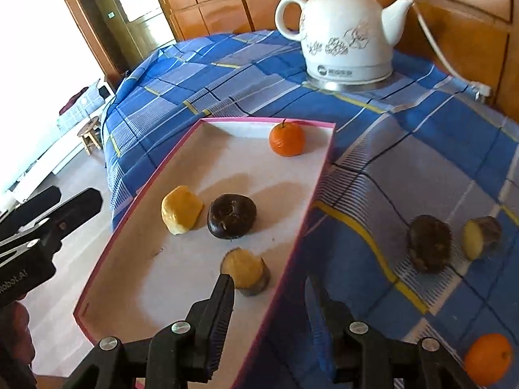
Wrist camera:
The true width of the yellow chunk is 4.3 centimetres.
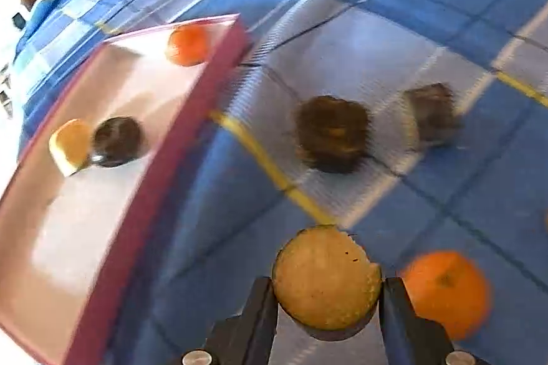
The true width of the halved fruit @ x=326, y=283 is 3.5 centimetres.
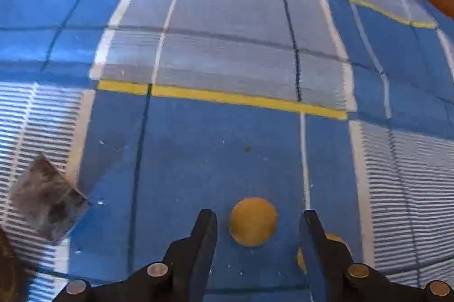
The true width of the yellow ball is 2.3 centimetres.
